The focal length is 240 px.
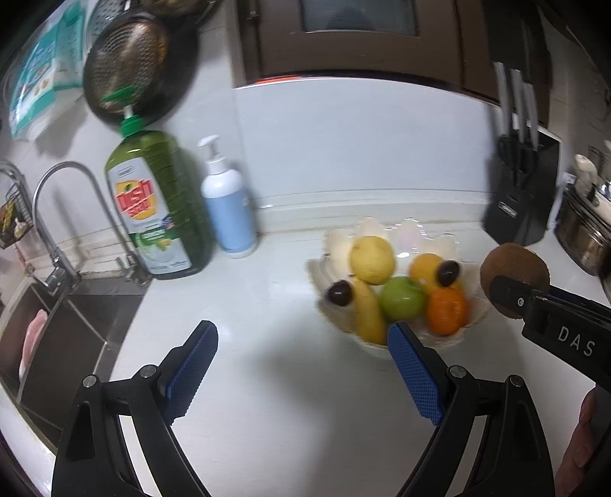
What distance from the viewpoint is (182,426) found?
0.542 feet

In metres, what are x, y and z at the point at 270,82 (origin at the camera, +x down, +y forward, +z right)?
(-0.253, 0.262, -0.046)

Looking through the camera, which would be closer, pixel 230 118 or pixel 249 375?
pixel 249 375

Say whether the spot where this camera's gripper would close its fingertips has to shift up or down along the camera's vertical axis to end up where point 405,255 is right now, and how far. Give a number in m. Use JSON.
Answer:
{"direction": "up", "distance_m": 0.041}

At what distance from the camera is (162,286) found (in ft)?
1.063

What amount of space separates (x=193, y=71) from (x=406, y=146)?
0.346m

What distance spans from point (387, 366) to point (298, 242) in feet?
0.780

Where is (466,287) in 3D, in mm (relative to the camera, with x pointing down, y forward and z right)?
(32, 218, 185)

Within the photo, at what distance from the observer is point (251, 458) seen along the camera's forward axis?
5.74 inches

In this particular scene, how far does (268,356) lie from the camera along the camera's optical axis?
0.230 m

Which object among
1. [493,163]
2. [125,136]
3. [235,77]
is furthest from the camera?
[493,163]

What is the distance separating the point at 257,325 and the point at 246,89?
318 millimetres

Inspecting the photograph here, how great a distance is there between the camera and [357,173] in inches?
13.94

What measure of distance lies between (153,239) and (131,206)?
0.057m

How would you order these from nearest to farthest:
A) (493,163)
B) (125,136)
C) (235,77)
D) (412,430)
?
(412,430), (125,136), (235,77), (493,163)

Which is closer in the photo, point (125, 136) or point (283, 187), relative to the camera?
point (125, 136)

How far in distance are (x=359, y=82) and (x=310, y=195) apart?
0.201 m

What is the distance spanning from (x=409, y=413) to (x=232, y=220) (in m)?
0.312

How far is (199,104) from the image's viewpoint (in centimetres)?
26.7

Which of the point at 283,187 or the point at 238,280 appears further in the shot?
the point at 283,187

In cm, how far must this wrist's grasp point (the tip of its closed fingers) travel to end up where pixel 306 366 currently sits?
11.4

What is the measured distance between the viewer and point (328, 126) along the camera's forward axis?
30.4 centimetres

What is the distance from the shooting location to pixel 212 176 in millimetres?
282

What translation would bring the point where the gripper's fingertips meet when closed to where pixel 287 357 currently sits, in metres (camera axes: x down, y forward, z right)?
(0.066, 0.097, -0.015)

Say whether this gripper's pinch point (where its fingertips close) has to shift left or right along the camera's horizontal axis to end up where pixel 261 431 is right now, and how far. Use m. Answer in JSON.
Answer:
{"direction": "left", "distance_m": 0.037}

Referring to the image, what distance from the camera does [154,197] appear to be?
24.6 centimetres

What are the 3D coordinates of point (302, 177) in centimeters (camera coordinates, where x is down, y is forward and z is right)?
(-13.0, 35.8, 0.0)
